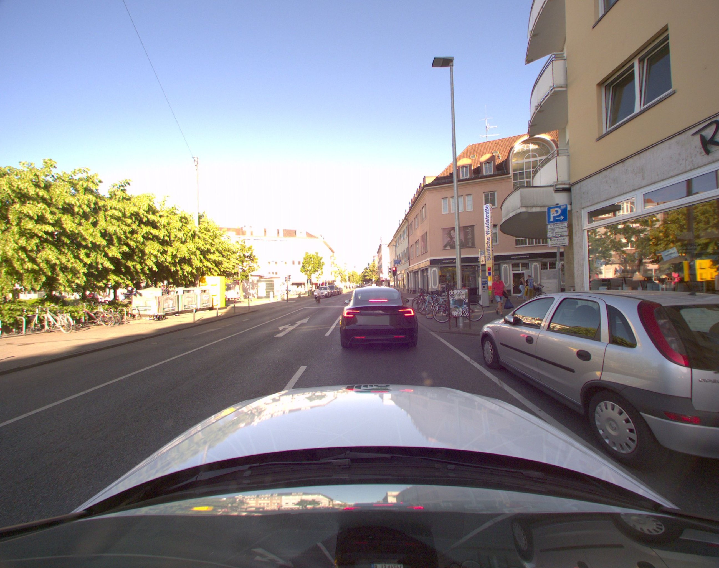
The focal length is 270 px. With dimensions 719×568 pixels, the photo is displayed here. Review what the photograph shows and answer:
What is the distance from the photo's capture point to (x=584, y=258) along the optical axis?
818 centimetres

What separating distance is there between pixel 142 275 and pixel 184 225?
473 centimetres

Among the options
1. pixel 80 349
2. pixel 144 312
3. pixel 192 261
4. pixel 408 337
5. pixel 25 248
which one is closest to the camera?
pixel 408 337

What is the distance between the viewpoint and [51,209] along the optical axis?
10623 mm

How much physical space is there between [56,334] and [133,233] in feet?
18.9

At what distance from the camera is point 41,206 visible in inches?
394

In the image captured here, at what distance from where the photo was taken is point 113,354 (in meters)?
6.92

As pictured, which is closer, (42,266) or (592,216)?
(592,216)

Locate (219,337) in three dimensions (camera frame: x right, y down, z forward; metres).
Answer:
(-4.63, 1.75, 8.60)

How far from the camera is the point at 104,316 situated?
11.8 meters

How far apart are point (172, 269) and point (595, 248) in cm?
1992

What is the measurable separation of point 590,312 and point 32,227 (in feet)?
52.3

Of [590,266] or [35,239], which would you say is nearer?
[590,266]

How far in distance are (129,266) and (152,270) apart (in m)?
2.30

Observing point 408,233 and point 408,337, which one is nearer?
point 408,337

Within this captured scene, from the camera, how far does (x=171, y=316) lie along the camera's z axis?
15264 millimetres

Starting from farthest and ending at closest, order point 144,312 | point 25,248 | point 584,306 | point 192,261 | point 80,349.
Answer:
point 192,261, point 144,312, point 25,248, point 80,349, point 584,306

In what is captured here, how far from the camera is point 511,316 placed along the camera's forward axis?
4.07 m

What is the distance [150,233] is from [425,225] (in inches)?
924

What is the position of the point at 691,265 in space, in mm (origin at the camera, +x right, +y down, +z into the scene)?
(6983, -367, 5751)

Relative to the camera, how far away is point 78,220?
13.1 metres

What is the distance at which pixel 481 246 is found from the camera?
2565cm

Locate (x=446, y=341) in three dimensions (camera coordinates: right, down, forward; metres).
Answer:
(2.08, 1.48, 6.84)
